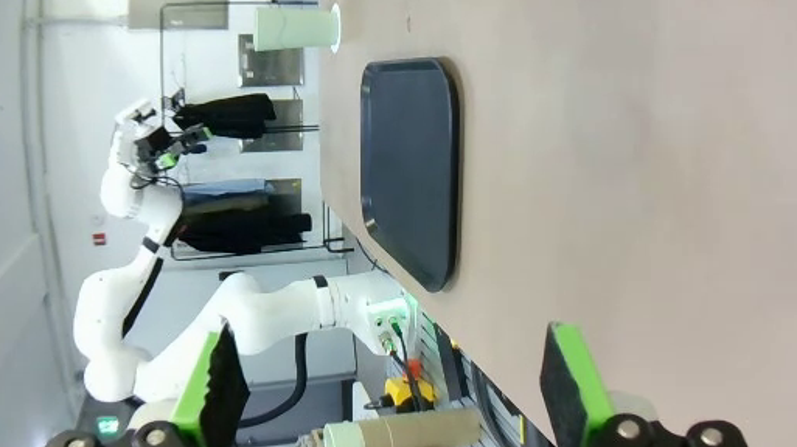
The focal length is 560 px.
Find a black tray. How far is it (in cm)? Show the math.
Pixel: (410, 110)
Opposite edges: (410, 61), (410, 272)
Size in the image = 272 − 61 = 211 px
True size ≈ 26.2 cm
Depth = focal length × true size / size in the image = 560 × 26.2 / 211 = 69.5 cm
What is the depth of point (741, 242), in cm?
24.8
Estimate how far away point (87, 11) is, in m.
3.89
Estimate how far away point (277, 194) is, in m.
4.50
